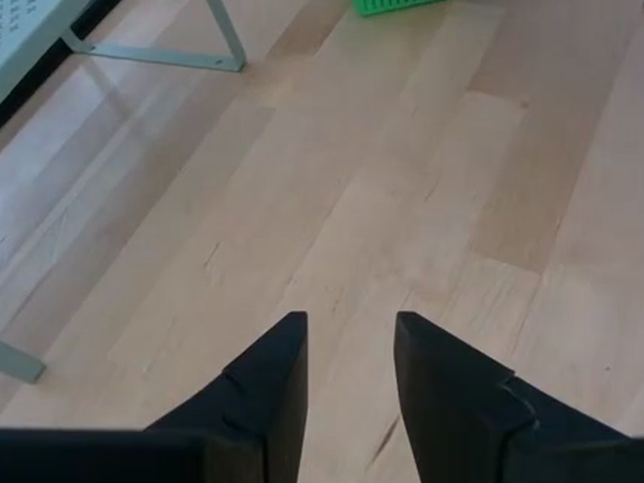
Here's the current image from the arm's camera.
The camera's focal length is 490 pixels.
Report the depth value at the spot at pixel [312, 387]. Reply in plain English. It's roughly 11.2 in from the lens.
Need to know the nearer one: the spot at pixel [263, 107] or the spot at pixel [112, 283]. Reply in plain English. The spot at pixel [112, 283] is nearer the lens.
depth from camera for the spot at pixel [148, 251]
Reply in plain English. Somewhere near 14.3 in.
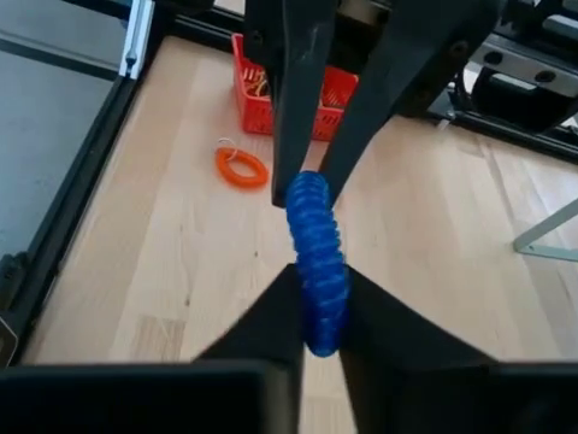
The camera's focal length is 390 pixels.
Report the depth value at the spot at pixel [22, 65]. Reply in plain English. It's roughly 58.0 in from the lens.
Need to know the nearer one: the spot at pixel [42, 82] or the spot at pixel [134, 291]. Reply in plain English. The spot at pixel [134, 291] is nearer the lens.
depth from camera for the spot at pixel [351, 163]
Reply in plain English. Somewhere near 4.3 in.
